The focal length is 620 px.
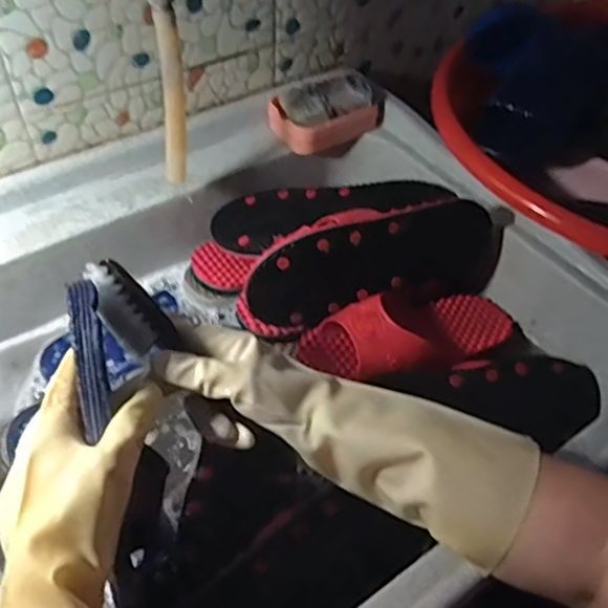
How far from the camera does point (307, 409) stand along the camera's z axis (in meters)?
0.433

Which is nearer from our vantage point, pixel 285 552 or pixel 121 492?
pixel 121 492

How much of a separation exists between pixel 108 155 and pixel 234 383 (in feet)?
1.225

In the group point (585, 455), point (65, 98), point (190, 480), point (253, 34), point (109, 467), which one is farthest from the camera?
point (253, 34)

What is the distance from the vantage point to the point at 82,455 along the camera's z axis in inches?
14.80

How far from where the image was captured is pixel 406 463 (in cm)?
41.1

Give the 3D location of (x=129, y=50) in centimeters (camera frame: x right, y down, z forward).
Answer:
(-17.8, -25.8, 62.6)

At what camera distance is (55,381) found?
0.424 metres

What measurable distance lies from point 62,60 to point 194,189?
177 mm

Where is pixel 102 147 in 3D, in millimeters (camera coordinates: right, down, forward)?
(-220, -171, 670)

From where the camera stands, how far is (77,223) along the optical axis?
0.632 metres

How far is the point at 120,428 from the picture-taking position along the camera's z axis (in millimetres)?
387

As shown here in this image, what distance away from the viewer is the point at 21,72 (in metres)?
0.576

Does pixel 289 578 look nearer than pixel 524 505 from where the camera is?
No

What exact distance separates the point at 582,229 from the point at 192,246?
42.5 cm

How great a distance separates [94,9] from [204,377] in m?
0.386

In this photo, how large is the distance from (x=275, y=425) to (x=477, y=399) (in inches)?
9.40

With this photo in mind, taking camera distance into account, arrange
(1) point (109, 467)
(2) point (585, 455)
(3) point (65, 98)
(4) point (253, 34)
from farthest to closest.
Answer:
(4) point (253, 34) > (3) point (65, 98) > (2) point (585, 455) > (1) point (109, 467)

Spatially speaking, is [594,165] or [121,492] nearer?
[121,492]

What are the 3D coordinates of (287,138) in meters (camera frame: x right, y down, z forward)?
(-0.019, -0.194, 0.724)

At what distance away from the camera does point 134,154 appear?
68.4cm

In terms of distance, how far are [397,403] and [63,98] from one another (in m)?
0.453

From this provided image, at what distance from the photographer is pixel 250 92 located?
0.746 meters
